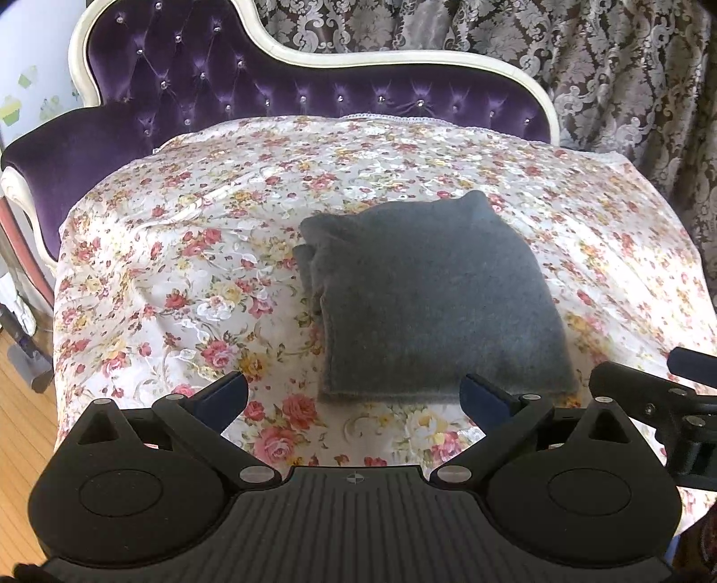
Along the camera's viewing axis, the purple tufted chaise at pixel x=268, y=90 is 67.5 cm out.
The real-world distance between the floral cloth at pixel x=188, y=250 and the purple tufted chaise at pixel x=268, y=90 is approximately 57.7 cm.
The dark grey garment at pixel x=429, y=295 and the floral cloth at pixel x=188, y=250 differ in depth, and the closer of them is the dark grey garment.
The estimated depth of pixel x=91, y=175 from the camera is 47.4 cm.
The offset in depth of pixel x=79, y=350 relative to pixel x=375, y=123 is -39.9 cm.
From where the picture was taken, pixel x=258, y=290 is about 29.6 cm away.
